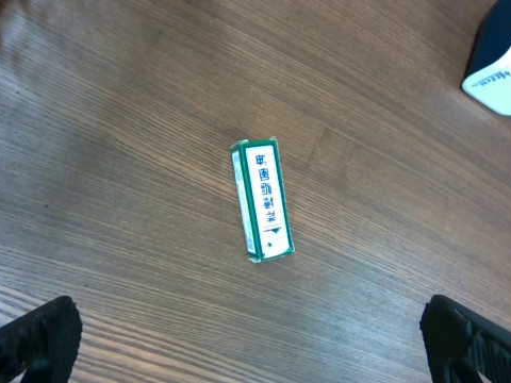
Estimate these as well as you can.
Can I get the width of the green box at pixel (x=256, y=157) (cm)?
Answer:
Looks like 3.6 centimetres.
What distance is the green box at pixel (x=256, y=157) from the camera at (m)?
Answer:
The depth is 0.271 metres.
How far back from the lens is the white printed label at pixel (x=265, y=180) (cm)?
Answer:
The white printed label at pixel (x=265, y=180) sits about 27.3 centimetres away.
